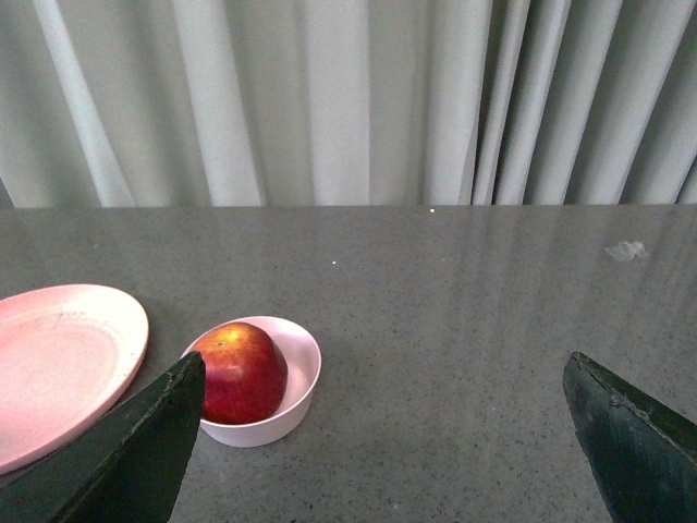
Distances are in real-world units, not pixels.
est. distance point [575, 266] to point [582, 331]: 0.136 m
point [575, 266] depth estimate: 0.564 m
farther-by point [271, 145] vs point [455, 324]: 0.217 m
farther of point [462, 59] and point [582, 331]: Point [462, 59]
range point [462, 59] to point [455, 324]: 0.359 m
